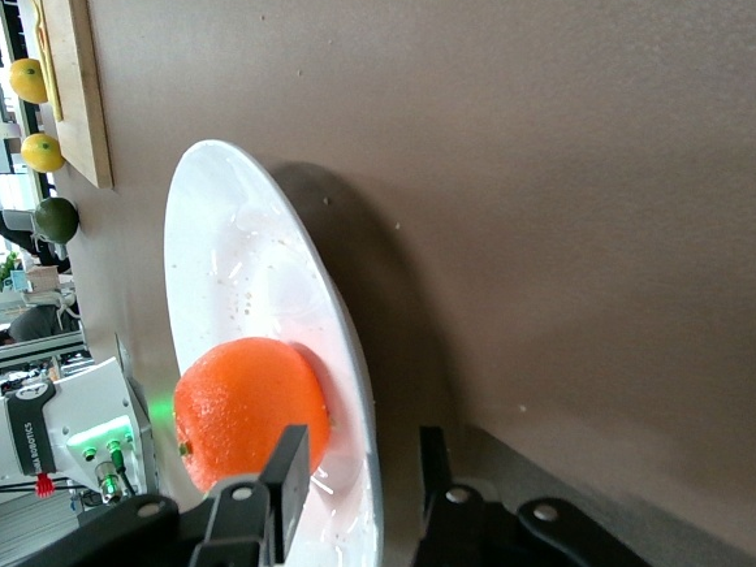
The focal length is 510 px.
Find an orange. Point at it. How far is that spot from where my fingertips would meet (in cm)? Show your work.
Where the fingertips would meet: pixel (364, 457), depth: about 16.4 cm
Orange: pixel (251, 388), depth: about 20.0 cm
Forward = object depth - fingertip depth = 20.0 - 16.4 = 3.6 cm
Right of the fingertips: about -4.7 cm
Down from the fingertips: about -1.4 cm
Total distance = sqrt(forward^2 + right^2 + down^2) = sqrt(3.6^2 + (-4.7)^2 + (-1.4)^2) = 6.1 cm
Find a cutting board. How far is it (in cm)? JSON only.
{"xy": [83, 141], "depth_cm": 58.8}
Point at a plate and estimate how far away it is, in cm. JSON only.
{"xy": [245, 271], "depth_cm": 26.4}
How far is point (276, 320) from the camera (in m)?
0.25
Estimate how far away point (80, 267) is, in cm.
103.6
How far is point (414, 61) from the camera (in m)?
0.15
